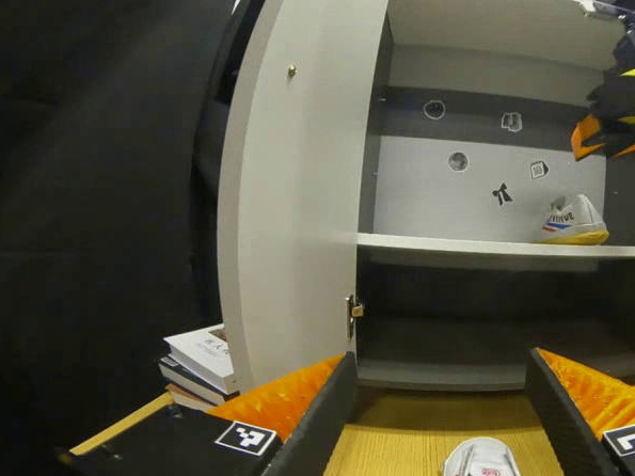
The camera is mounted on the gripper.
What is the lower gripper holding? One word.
Nothing
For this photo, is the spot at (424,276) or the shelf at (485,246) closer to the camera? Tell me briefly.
It's the shelf at (485,246).
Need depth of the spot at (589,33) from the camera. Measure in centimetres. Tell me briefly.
Around 34.5cm.
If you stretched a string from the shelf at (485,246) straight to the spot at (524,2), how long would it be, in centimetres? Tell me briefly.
approx 44.3cm
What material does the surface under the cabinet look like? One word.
Wood
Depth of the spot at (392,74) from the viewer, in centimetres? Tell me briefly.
59.4cm from the camera.
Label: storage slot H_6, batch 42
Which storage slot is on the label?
Slot H_6
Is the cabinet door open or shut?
The cabinet door is open.
